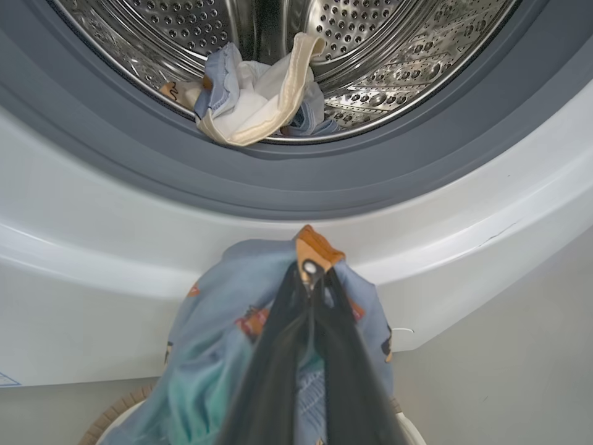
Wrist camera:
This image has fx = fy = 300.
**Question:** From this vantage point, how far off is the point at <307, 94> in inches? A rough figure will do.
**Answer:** Around 10 inches.

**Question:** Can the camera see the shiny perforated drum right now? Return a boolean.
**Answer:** True

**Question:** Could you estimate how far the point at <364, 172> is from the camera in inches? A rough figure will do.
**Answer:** It's roughly 8 inches from the lens.

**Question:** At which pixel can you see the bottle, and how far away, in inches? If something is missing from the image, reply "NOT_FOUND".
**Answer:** NOT_FOUND

